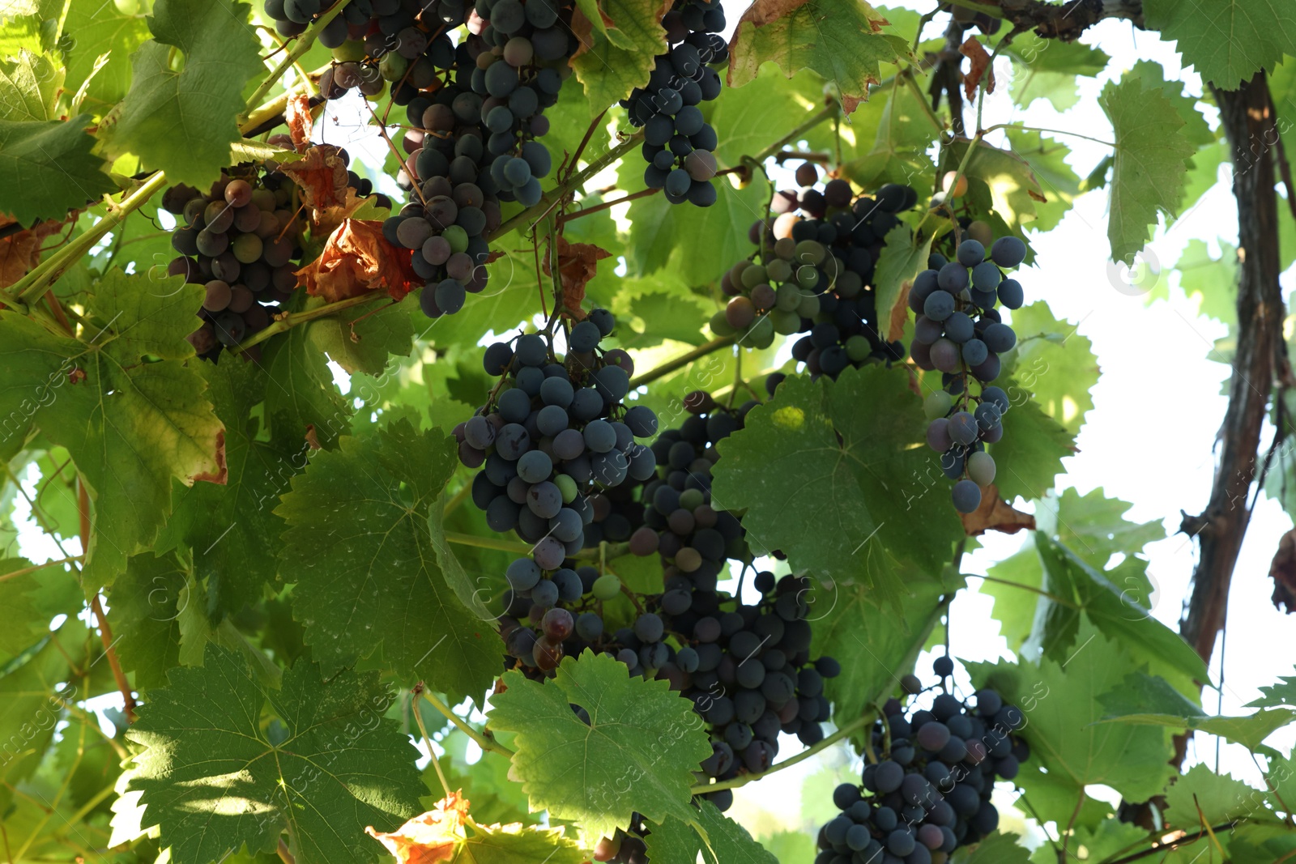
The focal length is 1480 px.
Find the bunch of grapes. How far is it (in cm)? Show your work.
Location: (965, 355)
Endpoints: (961, 511), (974, 223)
Span in the image = √((974 - 961)² + (511 - 223)²) = 288 px
True span ≈ 14.6 cm
Depth = focal length · true span / span in the image = 1480 · 14.6 / 288 = 75.0 cm
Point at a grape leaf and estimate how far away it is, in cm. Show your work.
Location: (381, 563)
Endpoints: (340, 440), (457, 701)
Span in the image = √((457 - 340)² + (701 - 440)²) = 286 px
True span ≈ 14.5 cm
Depth = focal length · true span / span in the image = 1480 · 14.5 / 286 = 75.0 cm
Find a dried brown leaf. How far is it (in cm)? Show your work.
Location: (360, 265)
Endpoints: (297, 271), (408, 261)
Span in the image = √((408 - 297)² + (271 - 261)²) = 111 px
True span ≈ 5.5 cm
Depth = focal length · true span / span in the image = 1480 · 5.5 / 111 = 73.3 cm
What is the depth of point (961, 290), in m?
0.755
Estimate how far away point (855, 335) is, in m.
0.873
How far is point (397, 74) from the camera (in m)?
0.723
